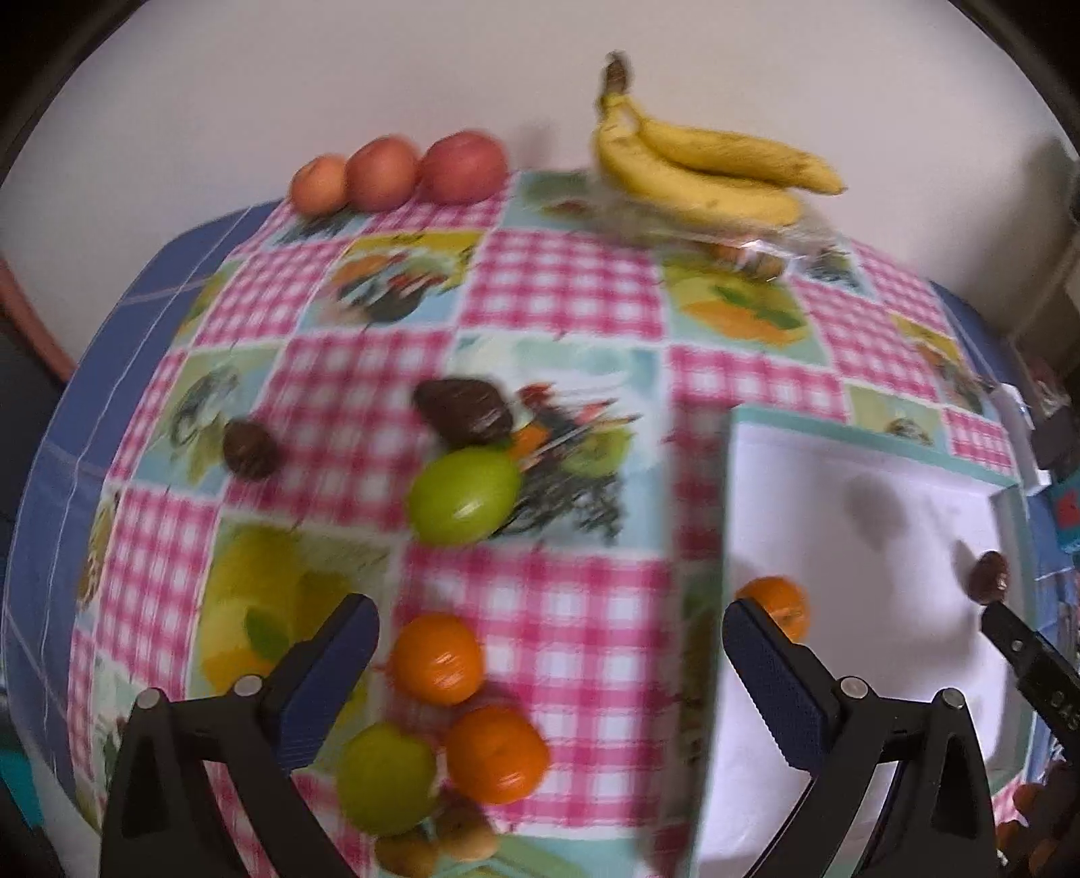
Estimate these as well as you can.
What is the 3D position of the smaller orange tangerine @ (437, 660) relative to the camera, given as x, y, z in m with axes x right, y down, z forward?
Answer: [-0.039, 0.066, 0.134]
